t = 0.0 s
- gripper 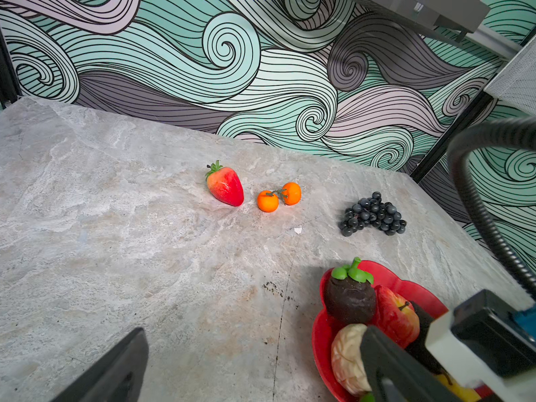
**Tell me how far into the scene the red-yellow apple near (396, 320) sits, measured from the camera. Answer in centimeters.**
27.4 centimeters

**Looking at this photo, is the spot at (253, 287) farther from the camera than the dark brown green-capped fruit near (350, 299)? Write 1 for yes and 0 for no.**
1

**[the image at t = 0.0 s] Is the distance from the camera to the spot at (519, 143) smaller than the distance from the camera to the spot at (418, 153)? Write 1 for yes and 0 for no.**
1

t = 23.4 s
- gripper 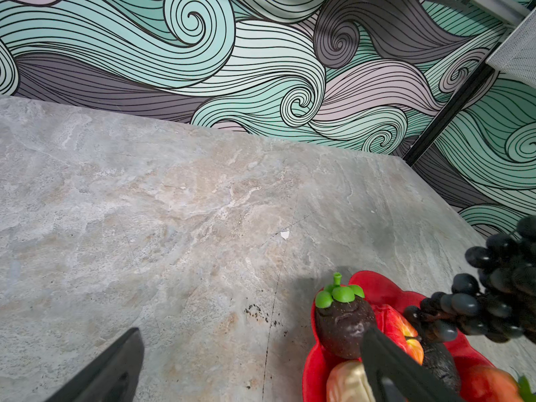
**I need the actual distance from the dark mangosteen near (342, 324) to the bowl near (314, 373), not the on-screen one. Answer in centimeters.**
5.2 centimeters

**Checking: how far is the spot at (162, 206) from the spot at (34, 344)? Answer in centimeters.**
19.7 centimeters

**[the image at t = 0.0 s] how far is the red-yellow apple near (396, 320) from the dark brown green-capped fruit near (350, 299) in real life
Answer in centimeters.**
6.4 centimeters

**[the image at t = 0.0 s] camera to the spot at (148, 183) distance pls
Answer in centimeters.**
39.3 centimeters

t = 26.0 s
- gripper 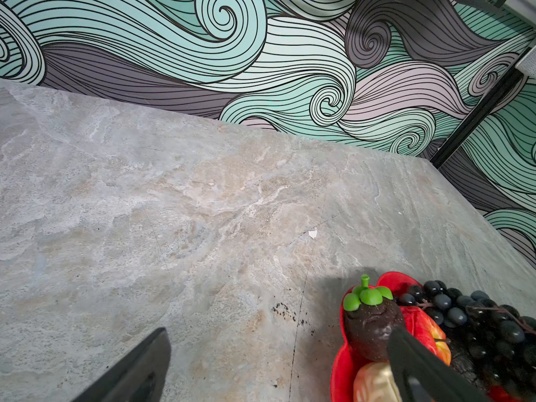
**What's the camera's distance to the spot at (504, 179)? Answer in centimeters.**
61.1 centimeters

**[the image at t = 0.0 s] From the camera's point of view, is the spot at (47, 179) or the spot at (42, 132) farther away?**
The spot at (42, 132)

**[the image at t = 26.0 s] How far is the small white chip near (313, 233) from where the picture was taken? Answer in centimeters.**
37.7 centimeters

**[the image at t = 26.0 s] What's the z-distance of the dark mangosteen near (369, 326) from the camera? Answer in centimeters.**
21.0 centimeters

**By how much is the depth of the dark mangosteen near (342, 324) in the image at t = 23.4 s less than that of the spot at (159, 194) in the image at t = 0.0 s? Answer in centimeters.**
16.2 centimeters

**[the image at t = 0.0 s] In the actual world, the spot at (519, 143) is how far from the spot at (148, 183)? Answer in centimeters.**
43.2 centimeters

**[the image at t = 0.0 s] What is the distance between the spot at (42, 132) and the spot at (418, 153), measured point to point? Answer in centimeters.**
105.8 centimeters

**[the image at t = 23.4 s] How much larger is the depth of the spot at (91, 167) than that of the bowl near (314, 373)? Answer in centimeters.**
12.7 centimeters

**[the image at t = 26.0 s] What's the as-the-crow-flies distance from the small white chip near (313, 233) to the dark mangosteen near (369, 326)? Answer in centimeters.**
17.9 centimeters

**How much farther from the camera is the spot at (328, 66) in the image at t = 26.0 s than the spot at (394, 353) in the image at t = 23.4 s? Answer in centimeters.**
46.1 centimeters

